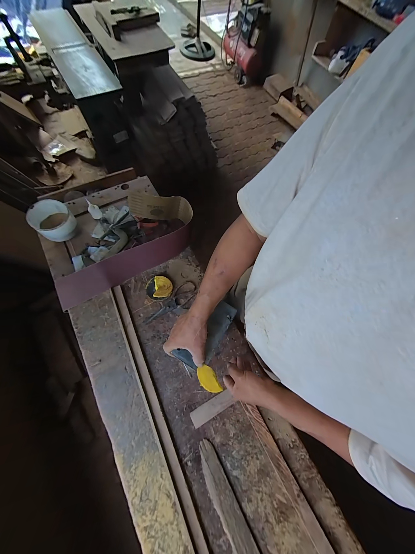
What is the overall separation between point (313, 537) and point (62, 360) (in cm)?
135.1

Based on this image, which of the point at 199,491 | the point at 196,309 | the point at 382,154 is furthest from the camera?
the point at 199,491

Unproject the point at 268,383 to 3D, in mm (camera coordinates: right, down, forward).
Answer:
(139, 241, 418)

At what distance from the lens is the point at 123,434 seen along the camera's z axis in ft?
1.70

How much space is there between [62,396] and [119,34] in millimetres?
2125

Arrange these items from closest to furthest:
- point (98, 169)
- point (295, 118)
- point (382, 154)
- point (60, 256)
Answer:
point (382, 154) → point (60, 256) → point (98, 169) → point (295, 118)

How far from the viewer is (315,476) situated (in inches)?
19.92

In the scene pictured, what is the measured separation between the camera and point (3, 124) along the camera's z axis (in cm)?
139.6

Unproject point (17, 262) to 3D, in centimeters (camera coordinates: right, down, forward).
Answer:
(-107.3, -8.2, 103.7)

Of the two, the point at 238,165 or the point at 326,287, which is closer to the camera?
the point at 326,287

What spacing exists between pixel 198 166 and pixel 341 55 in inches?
59.57

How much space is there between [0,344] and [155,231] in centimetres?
107.4

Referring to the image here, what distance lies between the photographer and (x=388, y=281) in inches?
6.00

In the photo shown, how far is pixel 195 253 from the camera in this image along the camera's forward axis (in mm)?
1466

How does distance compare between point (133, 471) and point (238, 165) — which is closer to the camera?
point (133, 471)

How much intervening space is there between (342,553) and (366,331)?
71.8cm

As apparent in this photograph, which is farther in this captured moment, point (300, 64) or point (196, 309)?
point (300, 64)

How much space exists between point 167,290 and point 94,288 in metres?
0.24

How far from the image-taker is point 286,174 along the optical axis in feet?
0.85

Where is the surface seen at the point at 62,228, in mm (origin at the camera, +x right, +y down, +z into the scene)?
(-495, -164, 626)

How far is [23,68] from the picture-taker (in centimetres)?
108.9

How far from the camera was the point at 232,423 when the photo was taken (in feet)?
1.76

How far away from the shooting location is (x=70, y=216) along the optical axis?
2.147 ft
